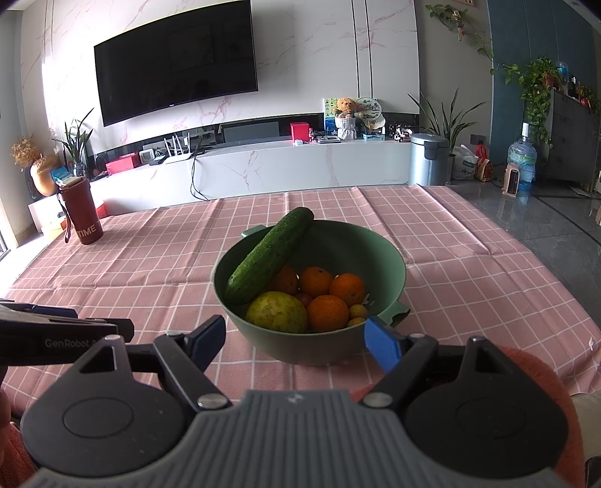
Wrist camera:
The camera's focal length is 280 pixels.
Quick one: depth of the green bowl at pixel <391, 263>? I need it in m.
The camera is 0.302 m from the green bowl at pixel <391, 263>.
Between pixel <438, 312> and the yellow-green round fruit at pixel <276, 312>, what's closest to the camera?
The yellow-green round fruit at pixel <276, 312> is closer to the camera.
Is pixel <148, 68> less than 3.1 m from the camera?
yes
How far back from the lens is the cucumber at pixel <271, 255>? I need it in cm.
The cucumber at pixel <271, 255> sits about 29.5 cm away.
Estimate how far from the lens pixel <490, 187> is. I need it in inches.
The camera is 71.5 in from pixel <490, 187>.
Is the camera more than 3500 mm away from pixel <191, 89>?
no
